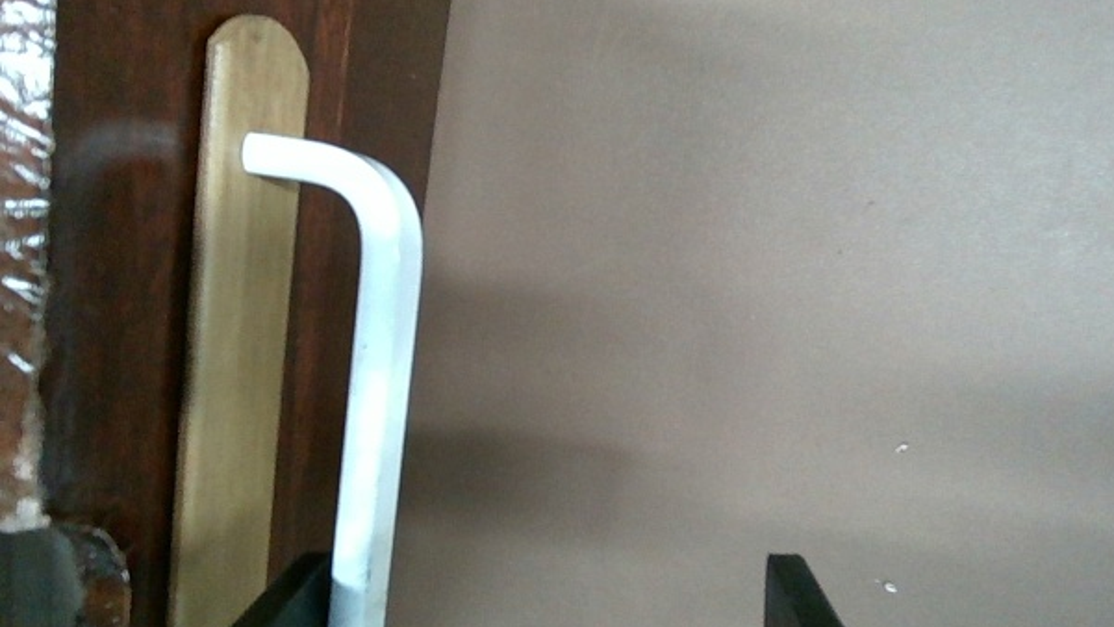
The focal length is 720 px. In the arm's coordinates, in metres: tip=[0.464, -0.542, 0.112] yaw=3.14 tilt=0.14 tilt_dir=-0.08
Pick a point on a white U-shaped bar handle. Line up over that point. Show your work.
White U-shaped bar handle: at (377, 195)
Spot straight below the gripper: (615, 453)
Error right in the picture ≈ -0.026 m
Error up in the picture ≈ 0.089 m
Picture right, in the arm's axes = (cos(yaw), sin(yaw)) = (cos(3.14), sin(3.14)) = (-1.000, 0.002)
Picture up, in the arm's axes = (-sin(yaw), cos(yaw)) = (-0.002, -1.000)
Move = error right × picture right + error up × picture up = -0.026 × (-1.000, 0.002) + 0.089 × (-0.002, -1.000) = (0.026, -0.089) m
Goal = tip + move = (0.464, -0.542) + (0.026, -0.089) = (0.490, -0.631) m
Distance to move = √(0.026² + (-0.089)²) = 0.093 m
Already lined up (within 0.02 m)? 0.093 ≥ 0.02, so no
